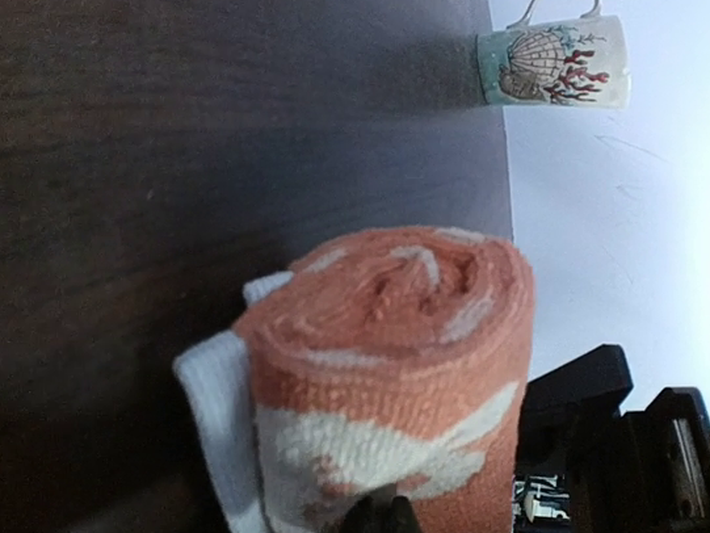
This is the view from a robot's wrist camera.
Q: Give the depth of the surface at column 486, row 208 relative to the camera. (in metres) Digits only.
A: 0.374
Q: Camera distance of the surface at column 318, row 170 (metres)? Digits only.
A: 0.125
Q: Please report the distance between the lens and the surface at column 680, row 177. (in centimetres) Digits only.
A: 49.1
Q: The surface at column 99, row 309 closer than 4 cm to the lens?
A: No.
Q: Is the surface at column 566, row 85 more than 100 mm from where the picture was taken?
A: Yes.
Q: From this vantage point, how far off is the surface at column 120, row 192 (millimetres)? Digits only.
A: 67
